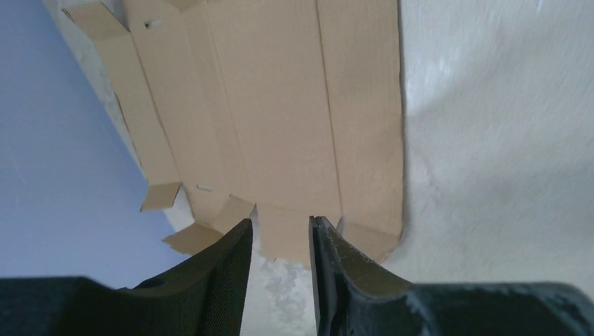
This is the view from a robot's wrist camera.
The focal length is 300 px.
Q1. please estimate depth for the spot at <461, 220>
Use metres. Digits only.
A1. 0.182

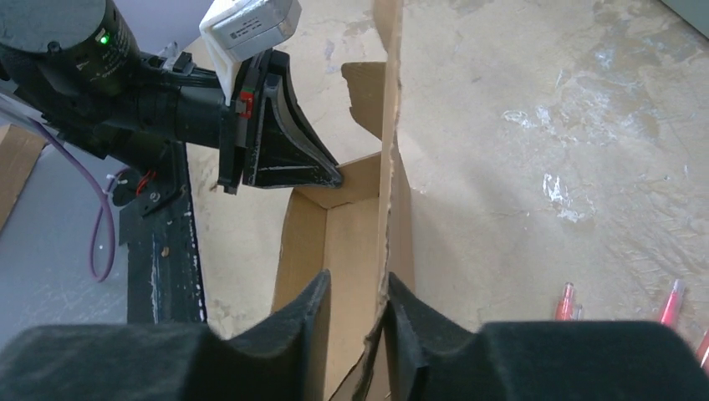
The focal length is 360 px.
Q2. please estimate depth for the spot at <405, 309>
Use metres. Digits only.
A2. 0.099

